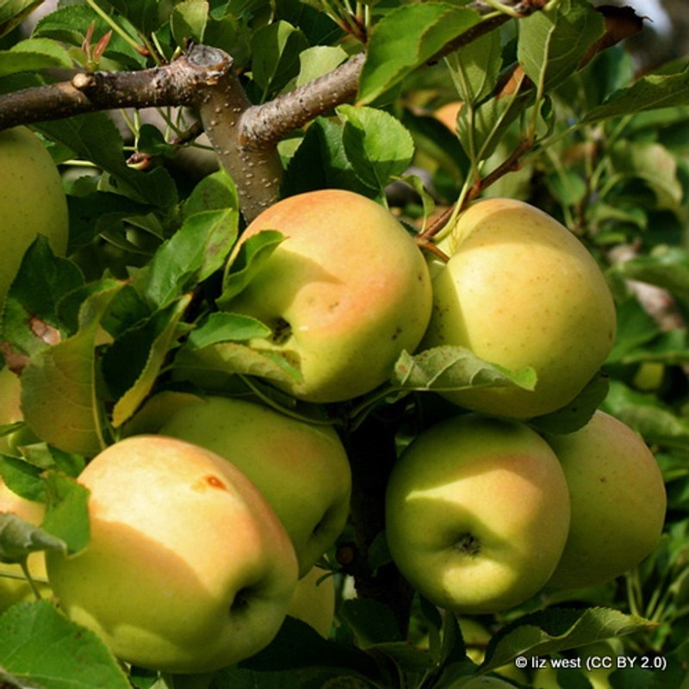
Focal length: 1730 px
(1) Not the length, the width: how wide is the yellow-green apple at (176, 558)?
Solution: 70 millimeters
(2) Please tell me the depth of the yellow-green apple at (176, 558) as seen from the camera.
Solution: 551 millimeters
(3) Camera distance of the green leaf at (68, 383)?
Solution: 600 millimeters
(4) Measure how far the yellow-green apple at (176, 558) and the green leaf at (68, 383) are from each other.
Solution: 85 millimeters
